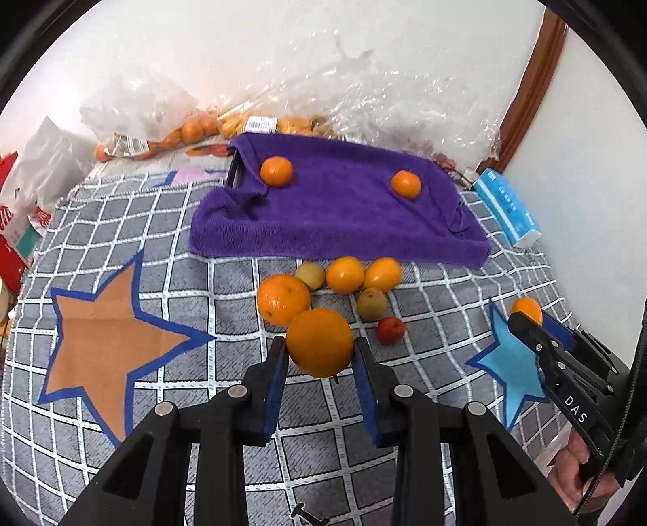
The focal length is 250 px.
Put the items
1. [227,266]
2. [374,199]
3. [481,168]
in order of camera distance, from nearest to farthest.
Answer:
[227,266]
[374,199]
[481,168]

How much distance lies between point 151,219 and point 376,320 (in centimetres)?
26.1

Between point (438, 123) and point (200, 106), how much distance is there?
0.440 metres

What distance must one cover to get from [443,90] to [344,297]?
0.417 meters

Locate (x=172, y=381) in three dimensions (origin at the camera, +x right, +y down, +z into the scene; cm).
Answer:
(-10.5, 7.2, 14.5)

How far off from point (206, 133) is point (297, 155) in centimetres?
18.3

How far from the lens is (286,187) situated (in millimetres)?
293

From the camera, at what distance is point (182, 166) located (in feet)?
0.949

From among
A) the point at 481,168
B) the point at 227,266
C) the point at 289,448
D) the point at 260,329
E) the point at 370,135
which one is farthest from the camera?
the point at 481,168

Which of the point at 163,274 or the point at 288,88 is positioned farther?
the point at 288,88

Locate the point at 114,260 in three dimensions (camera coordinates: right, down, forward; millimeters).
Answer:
(-209, -21, 189)

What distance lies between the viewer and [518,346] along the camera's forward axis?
0.226m

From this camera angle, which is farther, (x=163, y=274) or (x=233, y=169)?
(x=233, y=169)

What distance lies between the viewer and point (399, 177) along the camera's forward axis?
0.311 m

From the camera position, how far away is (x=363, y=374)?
89 mm

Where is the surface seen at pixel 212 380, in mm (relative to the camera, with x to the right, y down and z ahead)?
(-75, 70, 153)

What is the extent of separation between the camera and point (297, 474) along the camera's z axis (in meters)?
0.129

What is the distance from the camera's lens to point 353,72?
0.322m

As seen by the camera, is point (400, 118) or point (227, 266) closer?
point (227, 266)

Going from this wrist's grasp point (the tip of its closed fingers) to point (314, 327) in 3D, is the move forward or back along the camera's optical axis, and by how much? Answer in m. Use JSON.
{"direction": "back", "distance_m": 0.025}

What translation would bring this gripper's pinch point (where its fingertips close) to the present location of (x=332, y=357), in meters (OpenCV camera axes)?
(0.006, -0.002, -0.027)

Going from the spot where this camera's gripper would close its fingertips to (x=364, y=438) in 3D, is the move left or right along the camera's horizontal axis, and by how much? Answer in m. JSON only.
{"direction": "right", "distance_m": 0.032}

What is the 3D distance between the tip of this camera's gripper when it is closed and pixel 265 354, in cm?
6.2

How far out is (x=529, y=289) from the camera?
29.0cm

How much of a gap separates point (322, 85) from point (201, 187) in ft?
0.906

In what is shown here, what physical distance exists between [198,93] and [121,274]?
0.382m

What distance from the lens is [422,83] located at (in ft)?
0.949
